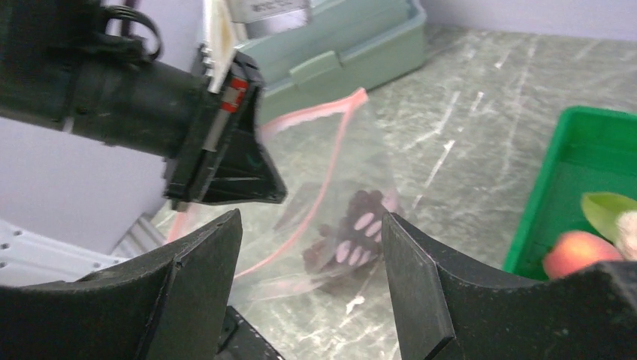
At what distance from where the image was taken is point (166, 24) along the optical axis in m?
0.64

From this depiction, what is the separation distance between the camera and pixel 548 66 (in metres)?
0.55

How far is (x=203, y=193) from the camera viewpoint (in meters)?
0.22

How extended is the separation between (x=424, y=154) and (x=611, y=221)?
0.26 metres

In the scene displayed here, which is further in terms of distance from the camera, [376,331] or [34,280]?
[376,331]

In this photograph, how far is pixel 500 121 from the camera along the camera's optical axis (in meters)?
0.53

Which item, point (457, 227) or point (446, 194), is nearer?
point (457, 227)

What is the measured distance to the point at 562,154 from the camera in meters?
0.46

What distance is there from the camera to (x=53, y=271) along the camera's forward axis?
1.183 ft

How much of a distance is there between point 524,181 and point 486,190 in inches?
2.07

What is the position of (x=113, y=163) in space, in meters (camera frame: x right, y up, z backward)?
(-0.432, 0.032, -0.661)

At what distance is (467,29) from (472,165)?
334 millimetres

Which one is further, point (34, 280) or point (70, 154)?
point (70, 154)

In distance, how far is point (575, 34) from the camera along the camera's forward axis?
56.0 cm

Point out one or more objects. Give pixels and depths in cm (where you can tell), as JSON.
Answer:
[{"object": "grapes", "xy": [358, 224]}, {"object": "green tray", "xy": [593, 146], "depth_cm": 45.2}, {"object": "peach", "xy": [574, 251], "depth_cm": 34.2}, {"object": "green leaf", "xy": [605, 206], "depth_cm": 38.6}]

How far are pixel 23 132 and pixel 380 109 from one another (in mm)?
627

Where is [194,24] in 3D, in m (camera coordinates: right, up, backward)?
(-0.273, 0.324, -0.679)

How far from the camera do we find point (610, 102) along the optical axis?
480mm
